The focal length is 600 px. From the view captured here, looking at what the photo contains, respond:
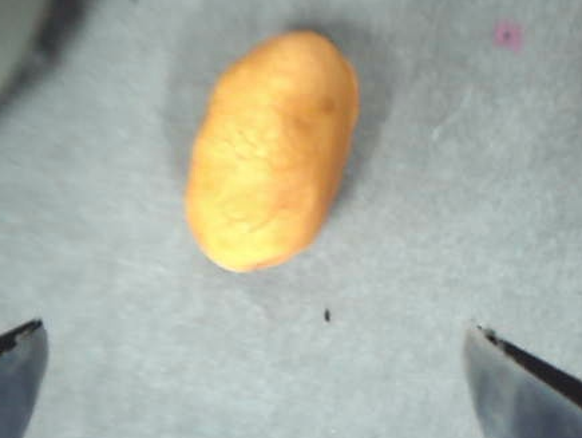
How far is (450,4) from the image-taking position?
9.76 inches

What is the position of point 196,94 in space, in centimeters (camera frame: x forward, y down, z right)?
(27.2, -5.6, -4.3)

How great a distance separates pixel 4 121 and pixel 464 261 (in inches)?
8.87

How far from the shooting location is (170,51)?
272 mm

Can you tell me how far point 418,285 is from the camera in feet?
0.849

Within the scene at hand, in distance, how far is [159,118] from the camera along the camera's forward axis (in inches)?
10.86

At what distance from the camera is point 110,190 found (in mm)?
283

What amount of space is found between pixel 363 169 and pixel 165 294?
10.9 cm

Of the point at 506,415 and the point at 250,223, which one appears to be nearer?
the point at 506,415

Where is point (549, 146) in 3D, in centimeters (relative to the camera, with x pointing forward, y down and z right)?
(24.5, -2.9, 10.2)

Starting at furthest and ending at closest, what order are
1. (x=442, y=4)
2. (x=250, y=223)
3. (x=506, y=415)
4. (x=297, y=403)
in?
(x=297, y=403) > (x=442, y=4) > (x=250, y=223) > (x=506, y=415)

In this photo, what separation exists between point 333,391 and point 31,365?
0.579ft

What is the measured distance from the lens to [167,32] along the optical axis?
27.2 cm

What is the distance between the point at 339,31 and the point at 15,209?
0.581ft

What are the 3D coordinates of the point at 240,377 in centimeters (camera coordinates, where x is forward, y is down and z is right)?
(27.8, 7.3, -2.4)

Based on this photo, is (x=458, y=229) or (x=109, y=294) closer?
(x=458, y=229)

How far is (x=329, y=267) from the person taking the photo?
0.266 metres

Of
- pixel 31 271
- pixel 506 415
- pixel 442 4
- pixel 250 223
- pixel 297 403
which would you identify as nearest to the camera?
pixel 506 415

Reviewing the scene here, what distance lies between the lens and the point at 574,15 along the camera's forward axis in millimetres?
240

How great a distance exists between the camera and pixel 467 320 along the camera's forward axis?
0.256m

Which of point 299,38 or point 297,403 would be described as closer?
point 299,38

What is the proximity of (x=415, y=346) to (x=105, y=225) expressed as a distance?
153 millimetres

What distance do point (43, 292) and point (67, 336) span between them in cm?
2.5
